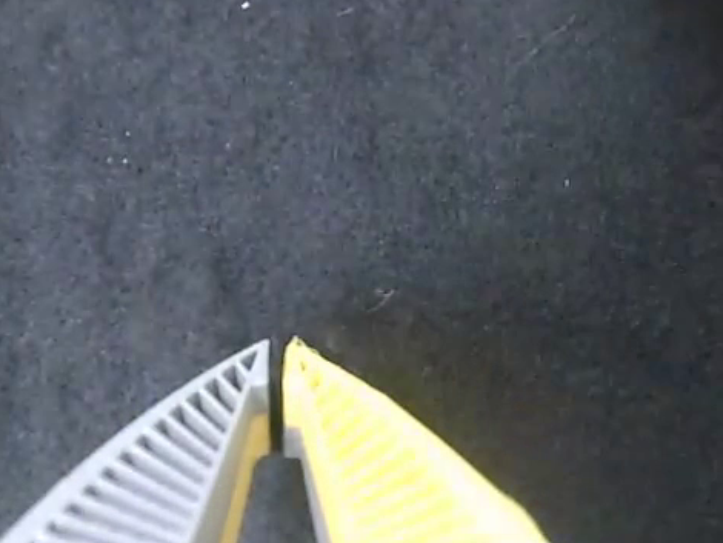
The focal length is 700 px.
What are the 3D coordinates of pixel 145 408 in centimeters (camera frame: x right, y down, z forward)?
(-4.3, 2.7, 13.7)

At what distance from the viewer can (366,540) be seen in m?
0.084

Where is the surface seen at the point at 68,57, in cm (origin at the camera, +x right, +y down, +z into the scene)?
(-6.1, -4.5, 14.3)

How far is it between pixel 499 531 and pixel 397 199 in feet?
0.231

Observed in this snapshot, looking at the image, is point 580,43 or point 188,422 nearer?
point 188,422

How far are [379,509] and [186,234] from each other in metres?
0.073

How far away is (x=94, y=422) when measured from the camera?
0.137m

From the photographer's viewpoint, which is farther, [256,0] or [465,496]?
[256,0]

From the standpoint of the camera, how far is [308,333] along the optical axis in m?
0.137

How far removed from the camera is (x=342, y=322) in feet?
0.450

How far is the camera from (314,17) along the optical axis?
14.2cm

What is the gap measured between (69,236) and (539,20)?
0.340 ft

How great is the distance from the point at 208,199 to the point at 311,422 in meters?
0.056

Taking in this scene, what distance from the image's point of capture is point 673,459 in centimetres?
13.6

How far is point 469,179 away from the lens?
139mm

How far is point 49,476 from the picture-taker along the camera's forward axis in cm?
13.6

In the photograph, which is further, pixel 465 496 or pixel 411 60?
pixel 411 60

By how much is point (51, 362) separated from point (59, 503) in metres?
0.058

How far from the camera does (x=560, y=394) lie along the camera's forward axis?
13.6 cm

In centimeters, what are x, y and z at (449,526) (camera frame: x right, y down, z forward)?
(1.0, 3.0, 8.6)
